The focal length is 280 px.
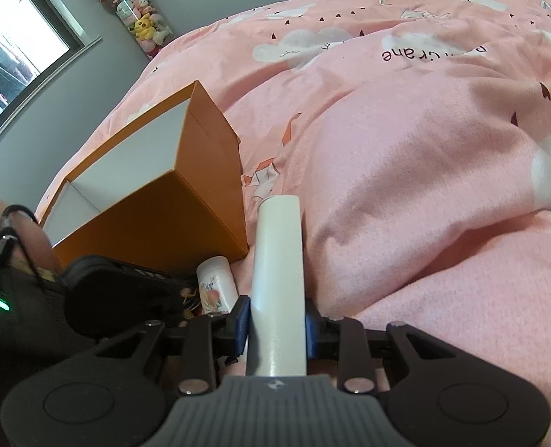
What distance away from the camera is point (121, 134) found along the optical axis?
35.8cm

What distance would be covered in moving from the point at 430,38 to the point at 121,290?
0.452 metres

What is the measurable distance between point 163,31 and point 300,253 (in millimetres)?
2287

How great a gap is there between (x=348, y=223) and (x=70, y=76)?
1980mm

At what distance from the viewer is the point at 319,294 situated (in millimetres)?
137

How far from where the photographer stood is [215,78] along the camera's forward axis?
473mm

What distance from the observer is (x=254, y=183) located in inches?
12.95

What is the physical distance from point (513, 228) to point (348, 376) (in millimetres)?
102

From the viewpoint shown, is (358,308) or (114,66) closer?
(358,308)

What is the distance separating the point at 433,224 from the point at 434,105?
0.064 m

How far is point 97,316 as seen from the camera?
0.139 m

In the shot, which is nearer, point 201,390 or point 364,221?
point 201,390

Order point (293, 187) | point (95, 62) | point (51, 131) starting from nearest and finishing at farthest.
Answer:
point (293, 187), point (51, 131), point (95, 62)

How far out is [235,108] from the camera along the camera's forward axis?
1.468 feet

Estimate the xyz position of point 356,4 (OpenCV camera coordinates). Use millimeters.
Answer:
(198, -551, 524)

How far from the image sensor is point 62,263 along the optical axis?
23.1 cm

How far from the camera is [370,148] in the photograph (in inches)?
5.72

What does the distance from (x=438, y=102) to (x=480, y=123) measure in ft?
0.083

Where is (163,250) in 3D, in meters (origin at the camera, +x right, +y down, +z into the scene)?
(-0.101, 0.024, 0.240)

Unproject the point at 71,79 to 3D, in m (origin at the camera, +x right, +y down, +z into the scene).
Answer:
(-1.289, -0.932, 1.262)

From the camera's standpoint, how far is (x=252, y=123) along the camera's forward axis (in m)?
0.407

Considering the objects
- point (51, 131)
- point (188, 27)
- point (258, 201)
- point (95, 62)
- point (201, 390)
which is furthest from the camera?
point (188, 27)

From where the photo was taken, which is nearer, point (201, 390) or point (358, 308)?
point (201, 390)
